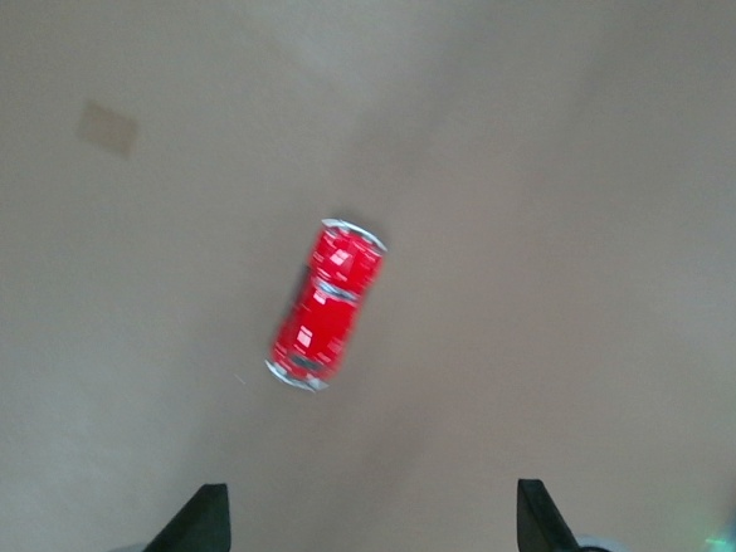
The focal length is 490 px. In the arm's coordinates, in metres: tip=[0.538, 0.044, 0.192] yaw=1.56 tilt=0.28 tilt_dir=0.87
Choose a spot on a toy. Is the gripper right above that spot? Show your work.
Toy: pixel (325, 306)
Going straight down, the gripper lands at: (335, 335)
Offset right in the picture ≈ -0.005 m
Offset up in the picture ≈ 0.021 m
Picture right, in the arm's axes = (cos(yaw), sin(yaw)) = (cos(1.56), sin(1.56)) = (0.011, 1.000)
Picture up, in the arm's axes = (-sin(yaw), cos(yaw)) = (-1.000, 0.011)
Move = offset right × picture right + offset up × picture up = -0.005 × (0.011, 1.000) + 0.021 × (-1.000, 0.011) = (-0.021, -0.005) m
New position = tip + move = (0.538, 0.044) + (-0.021, -0.005) = (0.517, 0.039) m
Distance to move = √((-0.021)² + (-0.005)²) = 0.022 m
Lined up (within 0.02 m)? 0.022 ≥ 0.02, so no
